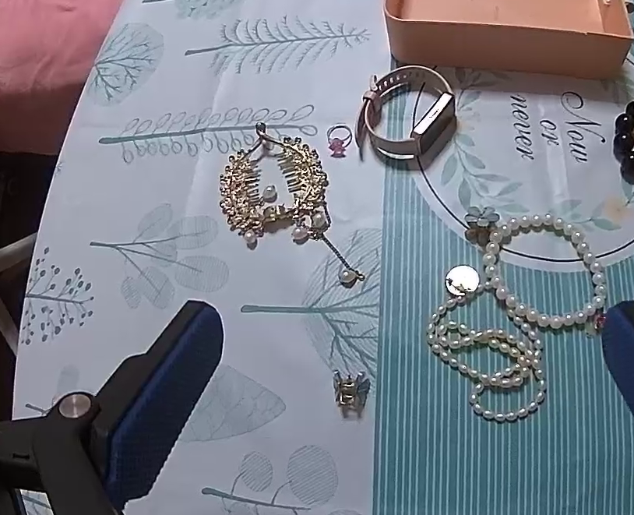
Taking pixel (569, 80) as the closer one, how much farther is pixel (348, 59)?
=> About 0.048 m
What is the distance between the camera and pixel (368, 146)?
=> About 0.316 m
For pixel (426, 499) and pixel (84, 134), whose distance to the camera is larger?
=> Pixel (84, 134)
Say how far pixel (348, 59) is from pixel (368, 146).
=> About 0.081 m
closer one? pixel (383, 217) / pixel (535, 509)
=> Pixel (535, 509)
